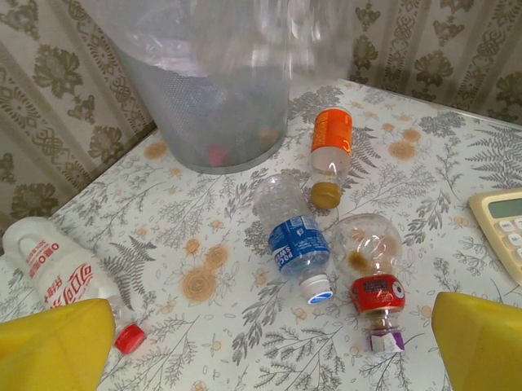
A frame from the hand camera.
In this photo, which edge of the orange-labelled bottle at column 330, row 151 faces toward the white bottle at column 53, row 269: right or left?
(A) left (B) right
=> (A) left
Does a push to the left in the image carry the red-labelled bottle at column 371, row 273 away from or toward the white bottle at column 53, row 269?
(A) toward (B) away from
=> (A) toward
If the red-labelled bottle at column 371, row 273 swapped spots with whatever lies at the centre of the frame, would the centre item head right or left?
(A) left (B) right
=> (B) right
